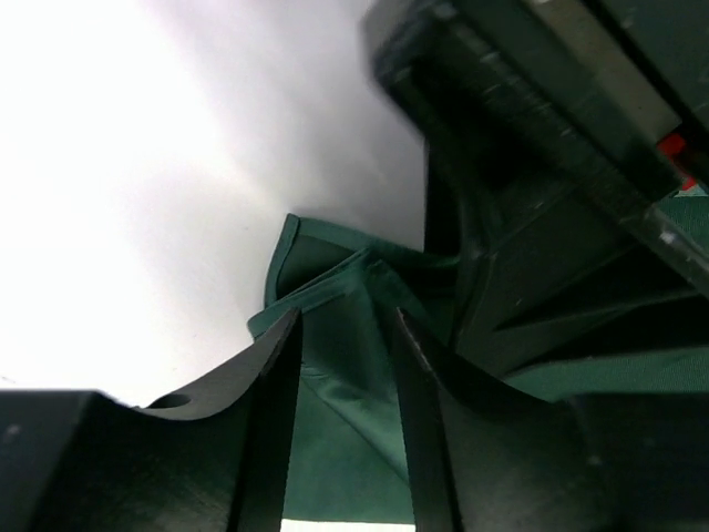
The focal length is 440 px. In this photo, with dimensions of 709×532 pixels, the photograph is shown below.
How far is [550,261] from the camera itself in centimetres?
9.4

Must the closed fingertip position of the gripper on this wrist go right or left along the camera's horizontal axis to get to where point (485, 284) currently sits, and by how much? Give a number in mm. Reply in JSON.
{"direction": "right", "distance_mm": 33}

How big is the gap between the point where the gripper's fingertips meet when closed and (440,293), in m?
0.046

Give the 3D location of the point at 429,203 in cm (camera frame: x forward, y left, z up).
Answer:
(16.7, -2.8, 2.5)

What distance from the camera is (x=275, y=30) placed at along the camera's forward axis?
178mm

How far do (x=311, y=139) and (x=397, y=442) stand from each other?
134 millimetres

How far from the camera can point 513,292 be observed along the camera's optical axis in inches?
4.02

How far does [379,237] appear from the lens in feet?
0.591

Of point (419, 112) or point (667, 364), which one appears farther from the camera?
point (667, 364)

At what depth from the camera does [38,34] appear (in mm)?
194

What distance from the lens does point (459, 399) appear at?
0.075 m

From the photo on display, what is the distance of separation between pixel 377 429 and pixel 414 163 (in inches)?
4.37

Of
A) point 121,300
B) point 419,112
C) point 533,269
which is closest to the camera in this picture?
point 419,112

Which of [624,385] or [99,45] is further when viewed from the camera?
[99,45]

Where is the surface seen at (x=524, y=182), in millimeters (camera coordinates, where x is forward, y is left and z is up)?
(74, -29, 15)

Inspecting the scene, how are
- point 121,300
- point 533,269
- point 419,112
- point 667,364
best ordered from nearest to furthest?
point 419,112 < point 533,269 < point 667,364 < point 121,300

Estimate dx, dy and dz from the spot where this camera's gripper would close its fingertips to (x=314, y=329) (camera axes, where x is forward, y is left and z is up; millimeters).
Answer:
(18, 13, -5)

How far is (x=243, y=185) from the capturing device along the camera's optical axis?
7.59 inches

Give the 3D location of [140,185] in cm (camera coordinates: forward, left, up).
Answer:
(20.0, 10.0, 3.8)

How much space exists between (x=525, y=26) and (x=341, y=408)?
0.501ft

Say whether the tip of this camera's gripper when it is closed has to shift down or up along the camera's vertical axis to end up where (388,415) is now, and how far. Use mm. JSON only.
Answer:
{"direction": "down", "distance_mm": 40}

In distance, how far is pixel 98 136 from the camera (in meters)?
0.199

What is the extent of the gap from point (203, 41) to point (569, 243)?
0.171 metres

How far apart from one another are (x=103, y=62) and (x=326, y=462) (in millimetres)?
207

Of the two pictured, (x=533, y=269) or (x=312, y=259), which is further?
(x=312, y=259)

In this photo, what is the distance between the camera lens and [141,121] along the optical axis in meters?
0.194

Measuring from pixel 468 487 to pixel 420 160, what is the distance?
5.53 inches
